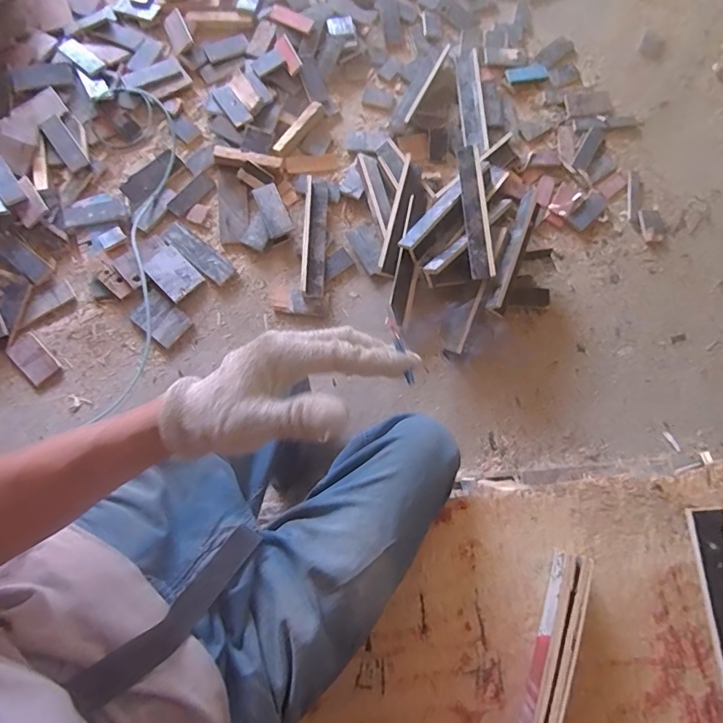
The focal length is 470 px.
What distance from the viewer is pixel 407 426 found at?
24.81 inches

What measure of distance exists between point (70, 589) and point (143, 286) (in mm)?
1164

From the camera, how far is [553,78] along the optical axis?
5.230ft

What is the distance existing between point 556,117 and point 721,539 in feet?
4.653

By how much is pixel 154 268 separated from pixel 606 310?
1.362 m

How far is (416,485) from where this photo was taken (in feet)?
1.880

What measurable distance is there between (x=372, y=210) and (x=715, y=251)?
107.7 centimetres

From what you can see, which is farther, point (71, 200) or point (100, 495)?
point (71, 200)

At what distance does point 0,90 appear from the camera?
1.643 meters

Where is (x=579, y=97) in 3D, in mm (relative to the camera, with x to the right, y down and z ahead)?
(732, -886, 1581)

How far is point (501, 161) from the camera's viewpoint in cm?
149.4

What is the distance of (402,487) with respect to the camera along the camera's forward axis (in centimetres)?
56.7

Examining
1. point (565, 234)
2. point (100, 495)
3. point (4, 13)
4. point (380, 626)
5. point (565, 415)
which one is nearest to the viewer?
point (100, 495)

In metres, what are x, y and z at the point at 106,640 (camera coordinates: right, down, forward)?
(-0.210, 0.230, 0.389)

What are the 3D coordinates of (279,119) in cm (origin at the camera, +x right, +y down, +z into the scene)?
(-26.5, -78.0, 152.1)

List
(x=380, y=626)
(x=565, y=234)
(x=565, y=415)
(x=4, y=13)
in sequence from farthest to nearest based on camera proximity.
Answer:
1. (x=4, y=13)
2. (x=565, y=234)
3. (x=565, y=415)
4. (x=380, y=626)

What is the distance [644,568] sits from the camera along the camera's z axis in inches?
24.30

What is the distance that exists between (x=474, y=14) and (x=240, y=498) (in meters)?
1.834

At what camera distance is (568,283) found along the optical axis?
1.416 m

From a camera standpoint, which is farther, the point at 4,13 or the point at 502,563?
the point at 4,13

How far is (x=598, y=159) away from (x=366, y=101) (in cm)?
78.3

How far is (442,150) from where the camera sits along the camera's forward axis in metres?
1.530
